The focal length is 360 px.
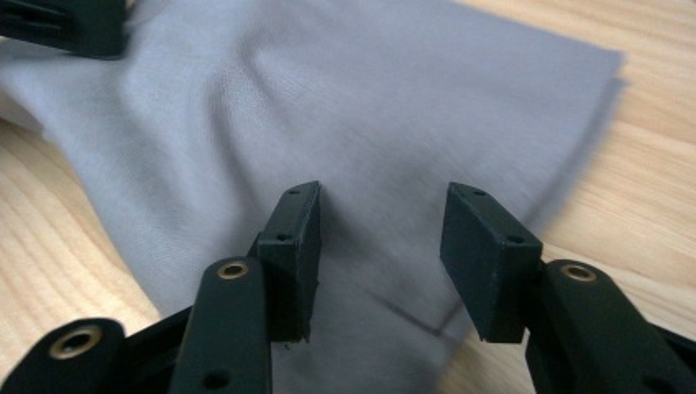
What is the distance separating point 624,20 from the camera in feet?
0.562

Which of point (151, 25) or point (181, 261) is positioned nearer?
point (181, 261)

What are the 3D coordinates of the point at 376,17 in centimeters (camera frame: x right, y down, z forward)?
(1.4, -8.6, 17.0)

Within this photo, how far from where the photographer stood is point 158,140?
0.131 m

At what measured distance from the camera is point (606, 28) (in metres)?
0.169

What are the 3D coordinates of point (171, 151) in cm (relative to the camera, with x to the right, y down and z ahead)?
(-6.2, -1.6, 12.5)

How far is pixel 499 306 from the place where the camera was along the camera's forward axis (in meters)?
0.070

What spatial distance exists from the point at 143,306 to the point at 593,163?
164mm

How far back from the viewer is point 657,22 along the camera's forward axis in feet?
0.551

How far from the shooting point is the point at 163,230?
0.106 m

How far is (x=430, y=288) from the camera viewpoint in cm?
9.3

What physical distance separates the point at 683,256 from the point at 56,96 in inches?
9.57

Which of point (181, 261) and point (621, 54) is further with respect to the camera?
point (621, 54)

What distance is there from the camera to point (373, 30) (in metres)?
0.166

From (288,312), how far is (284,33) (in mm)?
133

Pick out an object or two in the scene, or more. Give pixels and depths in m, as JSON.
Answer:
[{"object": "cloth", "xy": [370, 91], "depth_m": 0.133}]

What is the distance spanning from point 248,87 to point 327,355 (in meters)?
0.099

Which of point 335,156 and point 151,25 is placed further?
point 151,25
